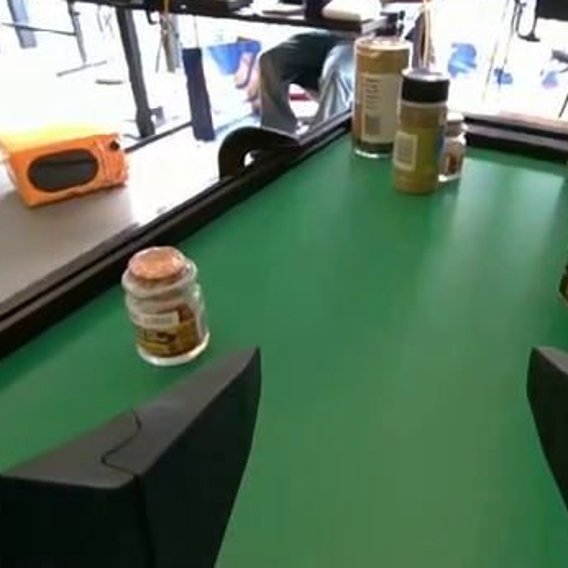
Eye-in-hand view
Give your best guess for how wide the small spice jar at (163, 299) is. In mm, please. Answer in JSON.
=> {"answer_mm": 39}
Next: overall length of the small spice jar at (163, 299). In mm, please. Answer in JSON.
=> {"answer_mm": 65}
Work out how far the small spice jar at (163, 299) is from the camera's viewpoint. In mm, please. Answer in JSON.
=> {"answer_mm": 281}
